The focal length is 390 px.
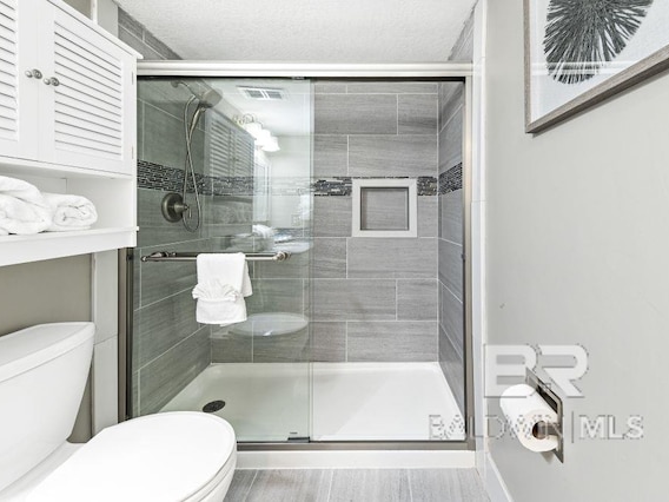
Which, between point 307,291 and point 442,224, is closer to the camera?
point 307,291

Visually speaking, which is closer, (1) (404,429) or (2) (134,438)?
(2) (134,438)

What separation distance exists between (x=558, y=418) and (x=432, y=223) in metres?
1.89

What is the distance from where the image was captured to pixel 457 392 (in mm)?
2111

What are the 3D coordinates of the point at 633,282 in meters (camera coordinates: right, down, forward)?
(0.56, 0.06, 0.71)

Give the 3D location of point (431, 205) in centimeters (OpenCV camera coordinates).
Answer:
(70, -32, 276)

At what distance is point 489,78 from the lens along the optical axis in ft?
5.02

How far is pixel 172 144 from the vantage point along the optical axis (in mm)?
1884

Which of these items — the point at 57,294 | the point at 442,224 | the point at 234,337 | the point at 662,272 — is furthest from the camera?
the point at 442,224

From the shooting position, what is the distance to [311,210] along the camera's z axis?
1.90 meters

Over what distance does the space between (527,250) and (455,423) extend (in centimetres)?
117

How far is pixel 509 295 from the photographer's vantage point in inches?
53.1

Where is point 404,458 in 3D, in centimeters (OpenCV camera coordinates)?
(33, 98, 181)

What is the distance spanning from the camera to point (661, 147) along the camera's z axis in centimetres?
63

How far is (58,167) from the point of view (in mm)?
1231

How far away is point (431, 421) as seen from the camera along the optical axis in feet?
6.71

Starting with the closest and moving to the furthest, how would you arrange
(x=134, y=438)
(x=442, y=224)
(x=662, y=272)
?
(x=662, y=272) → (x=134, y=438) → (x=442, y=224)

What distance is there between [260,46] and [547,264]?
193cm

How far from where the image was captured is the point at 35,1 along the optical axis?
1.13 m

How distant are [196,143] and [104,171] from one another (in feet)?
1.71

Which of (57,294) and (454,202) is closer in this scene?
(57,294)

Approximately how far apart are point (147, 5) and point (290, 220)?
117 cm

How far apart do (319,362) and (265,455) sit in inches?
40.3
